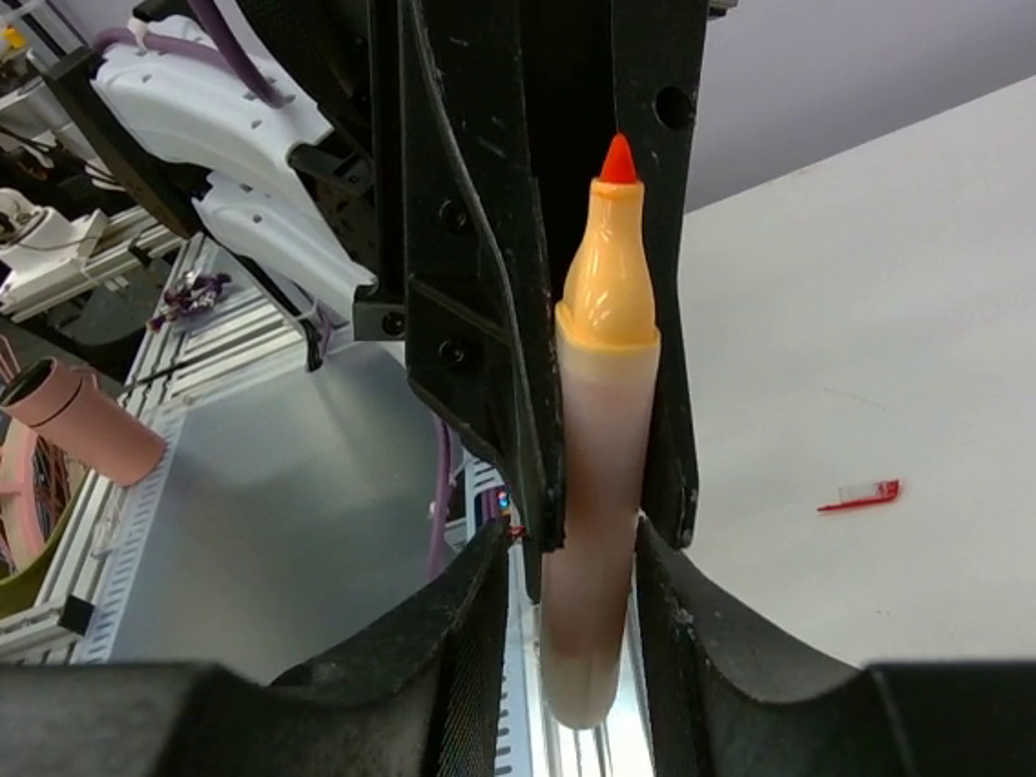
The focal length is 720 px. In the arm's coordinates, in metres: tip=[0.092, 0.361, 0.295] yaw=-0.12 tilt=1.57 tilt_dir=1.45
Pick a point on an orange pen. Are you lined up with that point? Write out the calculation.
Orange pen: at (606, 314)
Spot straight below the gripper: (570, 539)
Error right in the picture ≈ 0.027 m
Error up in the picture ≈ -0.005 m, ignoring height (the point only appears above the landing spot because of the viewpoint)
Picture right, in the arm's axes = (cos(yaw), sin(yaw)) = (cos(-0.12), sin(-0.12)) = (0.993, -0.120)
Picture up, in the arm's axes = (-sin(yaw), cos(yaw)) = (0.120, 0.993)
Move = error right × picture right + error up × picture up = 0.027 × (0.993, -0.120) + (-0.005) × (0.120, 0.993) = (0.026, -0.008) m
Target = tip + move = (0.092, 0.361) + (0.026, -0.008) = (0.118, 0.353) m
Length of the move = √(0.026² + (-0.008)²) = 0.027 m
Lined up (within 0.02 m)? 0.027 ≥ 0.02, so no
